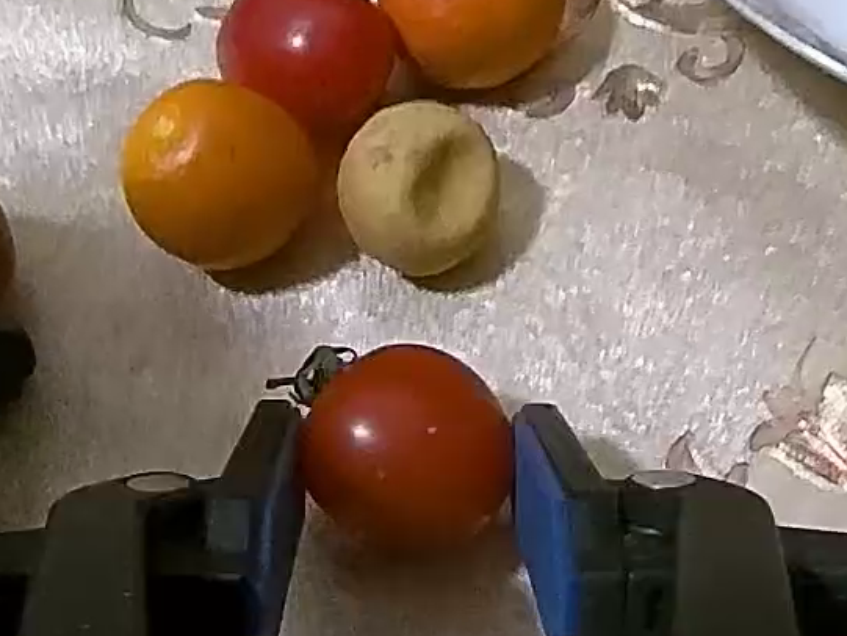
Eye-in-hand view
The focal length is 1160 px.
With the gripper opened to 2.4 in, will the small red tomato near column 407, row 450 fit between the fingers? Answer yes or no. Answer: yes
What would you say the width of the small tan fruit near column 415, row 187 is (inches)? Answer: 1.1 in
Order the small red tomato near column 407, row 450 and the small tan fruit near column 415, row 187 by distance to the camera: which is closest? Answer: the small red tomato
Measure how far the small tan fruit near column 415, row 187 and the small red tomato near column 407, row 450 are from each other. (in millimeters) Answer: 61 mm
